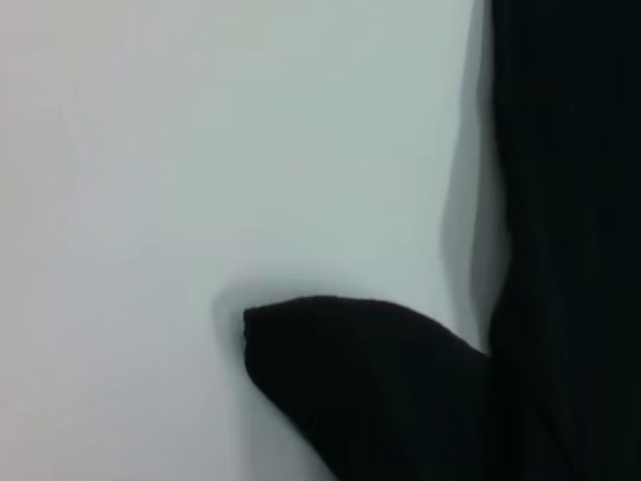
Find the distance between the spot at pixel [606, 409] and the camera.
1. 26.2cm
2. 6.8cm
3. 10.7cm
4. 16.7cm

1

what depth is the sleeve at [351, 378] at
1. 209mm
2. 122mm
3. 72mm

1

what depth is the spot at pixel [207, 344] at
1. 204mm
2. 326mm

1

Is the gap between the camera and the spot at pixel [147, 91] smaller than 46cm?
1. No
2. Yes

2

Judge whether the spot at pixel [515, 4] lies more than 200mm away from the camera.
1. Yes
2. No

1

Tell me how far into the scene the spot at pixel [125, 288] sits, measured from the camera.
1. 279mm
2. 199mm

2

